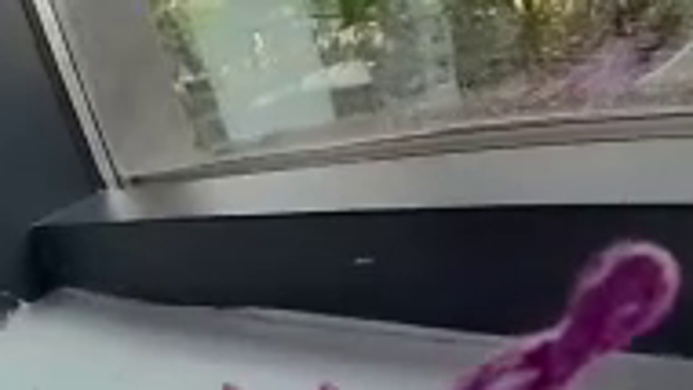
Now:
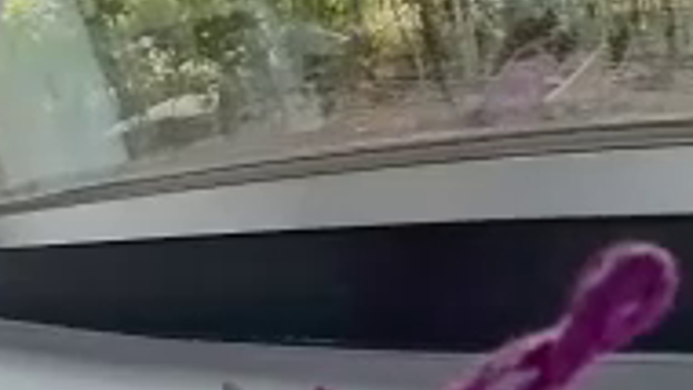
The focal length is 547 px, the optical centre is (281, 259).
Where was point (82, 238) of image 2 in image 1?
[674, 207]
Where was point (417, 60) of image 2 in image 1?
out of view
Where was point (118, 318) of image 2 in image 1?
out of view
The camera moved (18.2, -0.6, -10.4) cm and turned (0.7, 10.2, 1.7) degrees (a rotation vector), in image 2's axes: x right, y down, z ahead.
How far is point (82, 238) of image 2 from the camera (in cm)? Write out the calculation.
Match in image 1: (674, 207)
Lens distortion: too large to triangulate
Estimated depth ≈ 25.8 cm
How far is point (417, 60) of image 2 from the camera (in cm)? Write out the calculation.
Match in image 1: out of view, so can't triangulate
Estimated depth ≈ 23.5 cm
